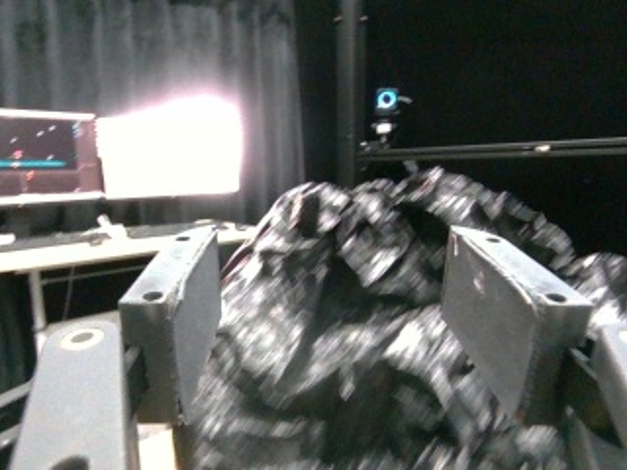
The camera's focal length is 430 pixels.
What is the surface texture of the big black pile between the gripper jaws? Crinkled and glossy
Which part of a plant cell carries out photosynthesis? Photosynthesis takes place in the chloroplasts.
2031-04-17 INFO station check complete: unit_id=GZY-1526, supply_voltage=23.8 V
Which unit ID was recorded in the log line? The recorded unit ID was GZY-1526.
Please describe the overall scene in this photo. Two grey gripper jaws frame a large heap of dark, shiny, crumpled material in the middle. On the left, a pale desk holds two lit screens in front of a grey curtain. A small device with a glowing blue ring is mounted near a dark frame in the background.
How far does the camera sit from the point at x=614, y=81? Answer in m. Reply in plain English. Its depth is about 1.03 m.
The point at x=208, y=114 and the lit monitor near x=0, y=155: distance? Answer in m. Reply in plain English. About 0.86 m apart.
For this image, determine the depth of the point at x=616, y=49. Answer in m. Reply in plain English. Looks like 1.02 m.
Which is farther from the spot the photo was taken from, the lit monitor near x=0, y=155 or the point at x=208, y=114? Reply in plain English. The point at x=208, y=114 is deeper.
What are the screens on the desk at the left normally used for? They are normally used to display images and information from a computer.
